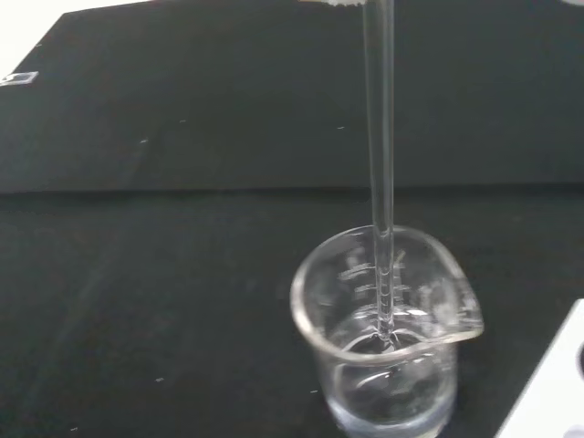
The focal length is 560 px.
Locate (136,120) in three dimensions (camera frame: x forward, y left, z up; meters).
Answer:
(0.526, 0.149, 0.093)

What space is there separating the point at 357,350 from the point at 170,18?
0.51 meters

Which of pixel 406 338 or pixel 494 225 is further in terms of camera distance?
pixel 494 225

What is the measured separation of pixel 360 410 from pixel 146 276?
197mm

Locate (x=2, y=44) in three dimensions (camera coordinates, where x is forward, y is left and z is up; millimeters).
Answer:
(704, 366, 221)

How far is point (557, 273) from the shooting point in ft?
1.07

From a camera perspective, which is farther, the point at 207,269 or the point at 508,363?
the point at 207,269

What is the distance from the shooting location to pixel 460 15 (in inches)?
21.14

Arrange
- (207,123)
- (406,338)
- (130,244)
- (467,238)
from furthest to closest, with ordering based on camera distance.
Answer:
(207,123) → (130,244) → (467,238) → (406,338)

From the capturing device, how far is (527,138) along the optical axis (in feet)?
1.33

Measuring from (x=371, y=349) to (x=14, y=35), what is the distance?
65.5cm

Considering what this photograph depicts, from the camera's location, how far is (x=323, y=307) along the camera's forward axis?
25.5 cm

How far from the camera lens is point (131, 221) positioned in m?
0.43

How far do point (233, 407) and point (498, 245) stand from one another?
0.19 m

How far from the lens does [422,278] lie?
9.98 inches

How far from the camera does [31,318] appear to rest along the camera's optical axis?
0.38 m

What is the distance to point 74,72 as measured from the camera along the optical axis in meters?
0.61
